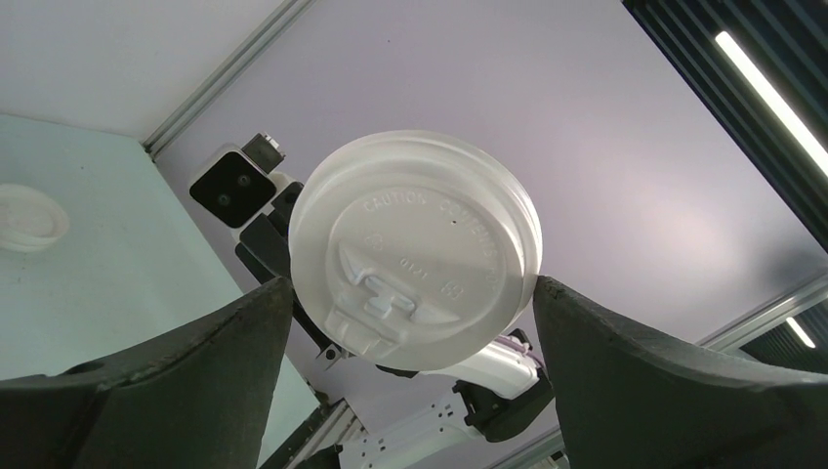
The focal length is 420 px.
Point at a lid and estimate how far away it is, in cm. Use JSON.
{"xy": [415, 236], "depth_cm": 13.1}
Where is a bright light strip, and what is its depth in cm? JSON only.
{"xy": [795, 126], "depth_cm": 237.8}
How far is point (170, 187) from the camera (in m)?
0.985
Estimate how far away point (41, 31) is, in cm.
61.6
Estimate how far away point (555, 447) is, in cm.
83.7
